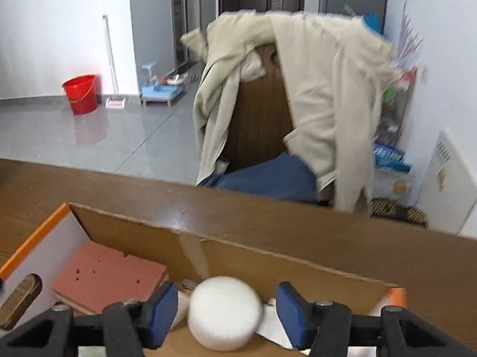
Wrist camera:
<question>If the gripper ignored the item closer to the image's top edge, which of the beige coat or the white round foam ball would it pick?</question>
<answer>the white round foam ball</answer>
<question>Suppose someone insists the white round foam ball is not closer to the camera than the beige coat. Are they right or wrong?</question>
<answer>wrong</answer>
<question>To find the white round foam ball in the image after spotting the beige coat, should I look left or right?</question>
<answer>left</answer>
<question>A curtain drawn across the picture starting from the left side would cover which first, the white round foam ball or the beige coat?</question>
<answer>the white round foam ball</answer>
